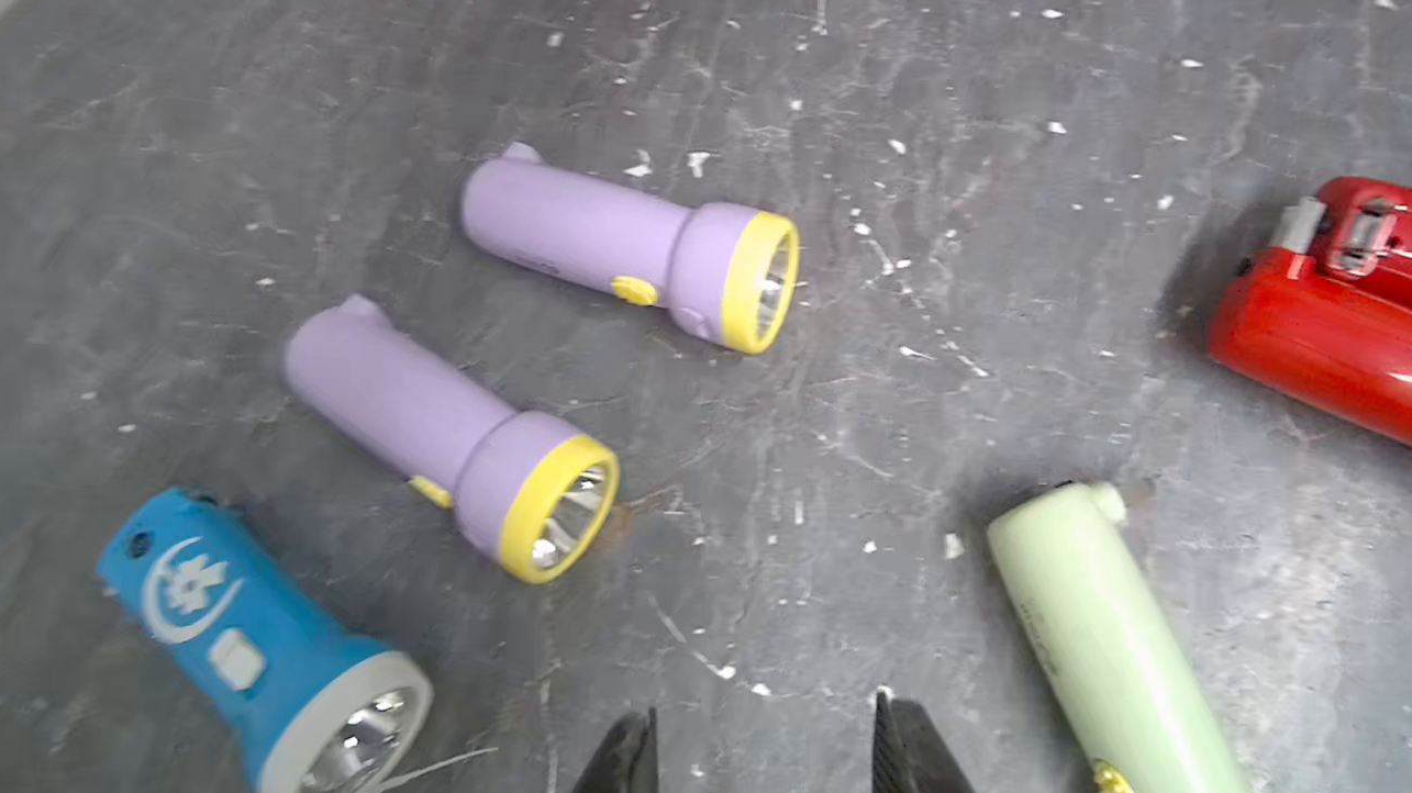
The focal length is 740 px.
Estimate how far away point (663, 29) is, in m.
0.33
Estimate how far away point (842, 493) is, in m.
0.26
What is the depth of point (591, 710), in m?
0.24
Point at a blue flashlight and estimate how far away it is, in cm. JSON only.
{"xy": [320, 695], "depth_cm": 21.4}
